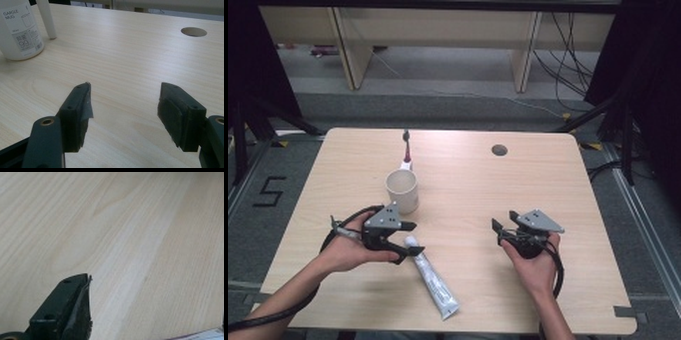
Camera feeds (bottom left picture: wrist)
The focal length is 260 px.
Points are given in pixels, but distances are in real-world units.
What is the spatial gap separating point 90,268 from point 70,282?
112mm

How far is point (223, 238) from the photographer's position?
0.704 feet

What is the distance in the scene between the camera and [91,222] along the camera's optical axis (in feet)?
0.780

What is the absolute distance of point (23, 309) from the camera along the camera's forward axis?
187 mm

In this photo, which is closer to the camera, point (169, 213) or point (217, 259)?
point (217, 259)

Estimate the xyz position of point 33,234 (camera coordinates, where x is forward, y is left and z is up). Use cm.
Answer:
(23.4, 6.7, 1.8)

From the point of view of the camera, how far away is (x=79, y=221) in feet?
0.787

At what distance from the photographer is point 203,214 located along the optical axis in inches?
9.22

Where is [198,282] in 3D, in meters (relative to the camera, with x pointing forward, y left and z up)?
(0.189, -0.065, -0.020)

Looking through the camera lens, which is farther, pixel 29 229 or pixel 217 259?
pixel 29 229

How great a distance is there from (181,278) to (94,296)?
6.7 centimetres

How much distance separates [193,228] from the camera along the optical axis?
224mm

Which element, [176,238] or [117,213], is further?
[117,213]

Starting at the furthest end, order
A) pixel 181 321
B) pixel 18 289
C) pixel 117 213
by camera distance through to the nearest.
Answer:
pixel 117 213 → pixel 18 289 → pixel 181 321

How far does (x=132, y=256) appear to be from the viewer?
21.0 cm

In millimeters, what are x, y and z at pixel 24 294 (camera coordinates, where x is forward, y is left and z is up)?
(195, 64, -28)

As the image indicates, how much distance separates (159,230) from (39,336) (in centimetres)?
17.3

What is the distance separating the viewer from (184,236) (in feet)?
0.718

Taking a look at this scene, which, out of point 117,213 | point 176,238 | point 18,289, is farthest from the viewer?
point 117,213

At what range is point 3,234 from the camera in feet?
0.777

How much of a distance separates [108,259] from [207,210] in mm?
106

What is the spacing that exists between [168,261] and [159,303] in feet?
0.127

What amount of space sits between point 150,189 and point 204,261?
0.099 meters
